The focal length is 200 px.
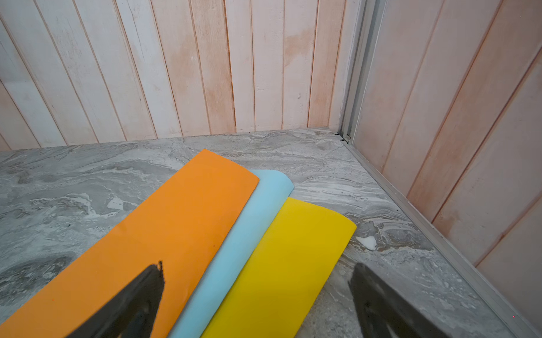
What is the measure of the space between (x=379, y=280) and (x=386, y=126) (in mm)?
406

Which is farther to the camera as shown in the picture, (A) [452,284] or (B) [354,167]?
(B) [354,167]

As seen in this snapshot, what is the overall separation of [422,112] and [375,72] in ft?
0.490

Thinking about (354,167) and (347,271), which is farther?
(354,167)

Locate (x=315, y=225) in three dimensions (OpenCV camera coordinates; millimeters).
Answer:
(54, 65, 248)

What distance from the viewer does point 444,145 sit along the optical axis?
306mm

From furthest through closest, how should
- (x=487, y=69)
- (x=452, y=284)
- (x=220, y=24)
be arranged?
(x=220, y=24)
(x=487, y=69)
(x=452, y=284)

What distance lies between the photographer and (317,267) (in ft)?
0.681

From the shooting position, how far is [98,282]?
0.551ft

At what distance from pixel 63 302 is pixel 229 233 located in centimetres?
14.9

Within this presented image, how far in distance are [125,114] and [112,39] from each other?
0.153 m

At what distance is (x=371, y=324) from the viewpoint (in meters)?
0.086

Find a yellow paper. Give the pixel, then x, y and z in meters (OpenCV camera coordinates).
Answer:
[298,249], at (0.029, 0.083, 0.223)

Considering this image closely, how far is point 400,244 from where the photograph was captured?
25.0 centimetres

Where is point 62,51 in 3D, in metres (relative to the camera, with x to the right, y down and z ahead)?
(-0.455, -0.239, 0.391)

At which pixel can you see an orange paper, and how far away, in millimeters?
(158, 228), 212 millimeters

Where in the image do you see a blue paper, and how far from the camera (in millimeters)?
(255,222), 252 millimeters

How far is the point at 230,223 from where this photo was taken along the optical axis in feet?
0.788

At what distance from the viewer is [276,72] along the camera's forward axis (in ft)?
1.538

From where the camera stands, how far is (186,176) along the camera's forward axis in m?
0.271
